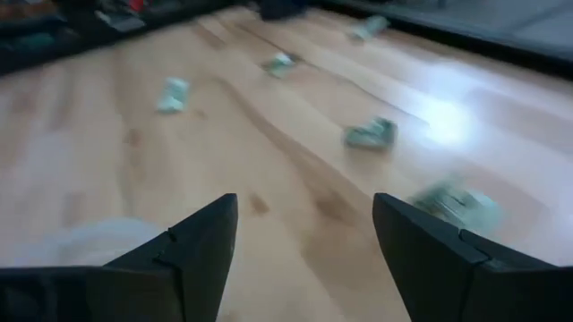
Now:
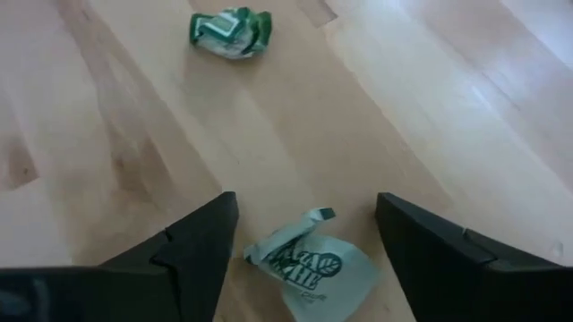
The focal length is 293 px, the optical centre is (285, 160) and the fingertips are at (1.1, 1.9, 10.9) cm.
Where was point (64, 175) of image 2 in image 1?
[285, 209]
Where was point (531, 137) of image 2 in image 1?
out of view
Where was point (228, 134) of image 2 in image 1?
[382, 185]
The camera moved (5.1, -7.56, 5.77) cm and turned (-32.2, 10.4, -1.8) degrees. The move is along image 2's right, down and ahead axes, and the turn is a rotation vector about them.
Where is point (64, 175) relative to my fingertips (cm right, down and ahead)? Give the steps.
Same point in image 1: (285, 209)
Lens distortion: small
Without the rotation = (285, 209) rotated by (32.2, -10.4, 1.8) degrees = (229, 35)
Parallax in x = 229 - 64 = 165 px
Pixels from centre = 229 - 285 = -56 px
Depth = (focal length * move right - pixels from centre * move ahead) / parallax = (293 * 5.1 - (-56) * 5.77) / 165 = (1494.3 - (-323.12)) / 165 = 1817.42 / 165 = 11.0 cm
Right of the camera = (x - centre x) * depth / focal length = (64 - 285) * 11.0 / 293 = -8.3 cm
Down from the camera = (y - centre y) * depth / focal length = (175 - 160) * 11.0 / 293 = 0.6 cm
From the fingertips = (right, down, depth) - fingertips = (-8.3, 0.6, 11.0) - (1.1, 1.9, 10.9) = (-9.4, -1.3, 0.1) cm
Would the fingertips close on that exact spot? no
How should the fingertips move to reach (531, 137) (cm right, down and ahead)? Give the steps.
Same point in image 1: out of view, so can't triangulate
Depth by eye ~ 12.0 cm
Right of the camera = (x - centre x) * depth / focal length = (531 - 285) * 12.0 / 293 = 10.1 cm
Down from the camera = (y - centre y) * depth / focal length = (137 - 160) * 12.0 / 293 = -0.9 cm
From the fingertips = (right, down, depth) - fingertips = (10.1, -0.9, 12.0) - (1.1, 1.9, 10.9) = (9.0, -2.8, 1.1) cm
Would the fingertips close on that exact spot? no
